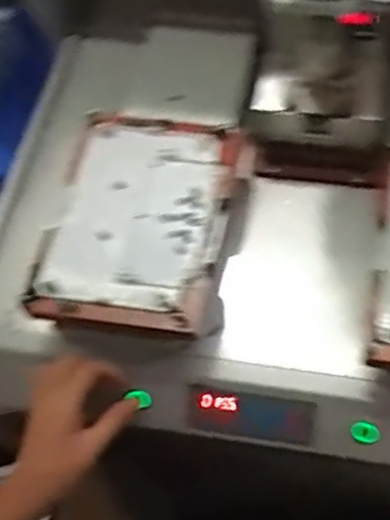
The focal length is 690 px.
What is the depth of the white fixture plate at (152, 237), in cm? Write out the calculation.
Opposite edges: (164, 119), (116, 326)
Real size ≈ 20.4 cm
Apparent size = √((164 - 116)² + (326 - 119)²) = 212 px
Distance from the camera = focal length · real size / apparent size = 690 · 20.4 / 212 = 66.4 cm
